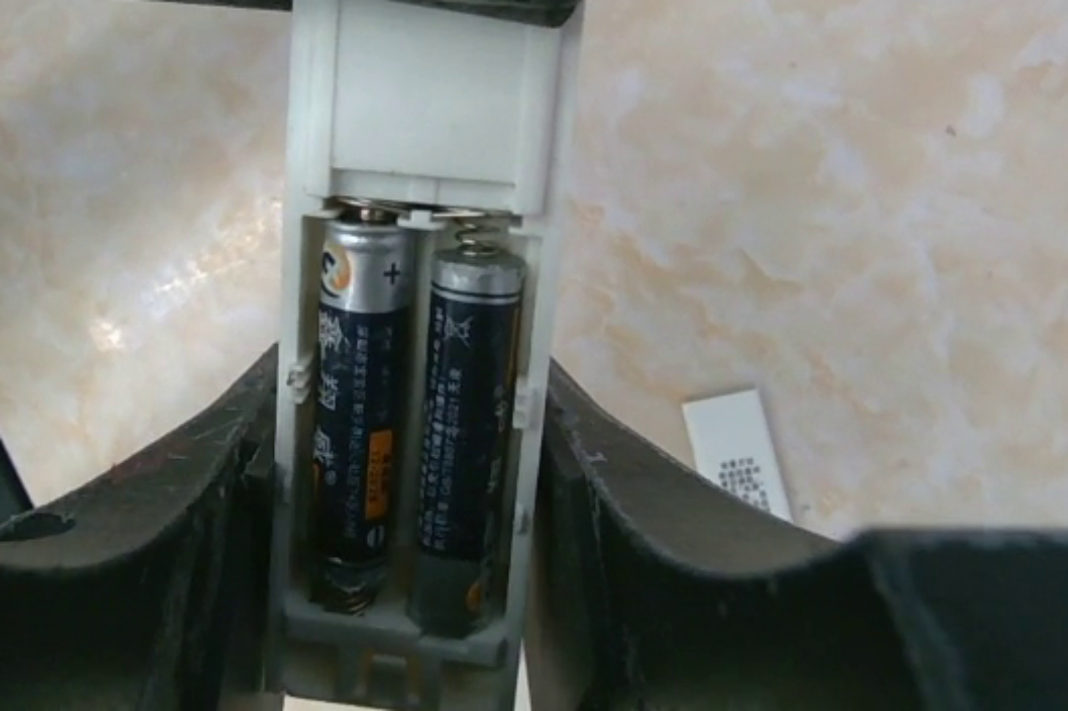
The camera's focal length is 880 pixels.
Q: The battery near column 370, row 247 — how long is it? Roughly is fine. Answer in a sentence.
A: Taking its longest dimension, the battery near column 370, row 247 measures about 5 cm.
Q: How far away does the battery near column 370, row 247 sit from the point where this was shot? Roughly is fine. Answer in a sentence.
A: The battery near column 370, row 247 sits 9 cm from the camera.
